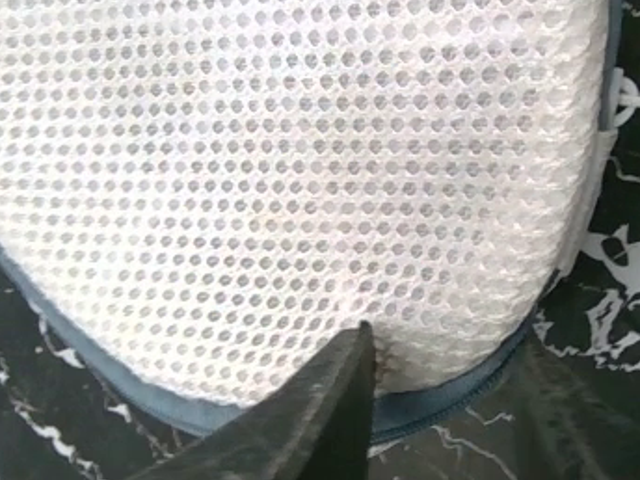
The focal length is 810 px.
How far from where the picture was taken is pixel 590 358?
23.2cm

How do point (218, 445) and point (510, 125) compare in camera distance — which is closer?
point (218, 445)

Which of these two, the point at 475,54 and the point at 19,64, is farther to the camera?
the point at 19,64

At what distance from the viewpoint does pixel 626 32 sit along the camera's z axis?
0.716 feet

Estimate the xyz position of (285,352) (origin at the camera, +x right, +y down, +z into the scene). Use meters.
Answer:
(-0.006, 0.021, 0.156)

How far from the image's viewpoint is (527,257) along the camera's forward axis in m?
0.132

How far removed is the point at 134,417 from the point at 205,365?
0.184m

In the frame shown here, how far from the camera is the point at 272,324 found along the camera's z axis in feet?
0.520

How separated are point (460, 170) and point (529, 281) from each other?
22mm

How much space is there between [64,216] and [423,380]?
3.46 inches

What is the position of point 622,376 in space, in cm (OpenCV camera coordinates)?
(8.9, 4.1, 22.7)

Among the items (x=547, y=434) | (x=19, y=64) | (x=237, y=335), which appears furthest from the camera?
(x=19, y=64)

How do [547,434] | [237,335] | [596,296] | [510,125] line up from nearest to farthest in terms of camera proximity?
[547,434], [510,125], [237,335], [596,296]

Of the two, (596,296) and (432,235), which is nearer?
(432,235)

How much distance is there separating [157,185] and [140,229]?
0.40 inches

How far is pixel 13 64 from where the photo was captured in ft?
0.606

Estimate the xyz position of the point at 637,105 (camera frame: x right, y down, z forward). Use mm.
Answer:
(90, -38, 218)

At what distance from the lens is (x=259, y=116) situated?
15.5 centimetres

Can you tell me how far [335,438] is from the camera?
0.092 m

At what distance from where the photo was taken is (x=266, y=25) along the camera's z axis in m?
0.152

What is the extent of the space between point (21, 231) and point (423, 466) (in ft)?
0.486

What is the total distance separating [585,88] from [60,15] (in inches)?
4.37

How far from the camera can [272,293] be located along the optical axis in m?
0.158
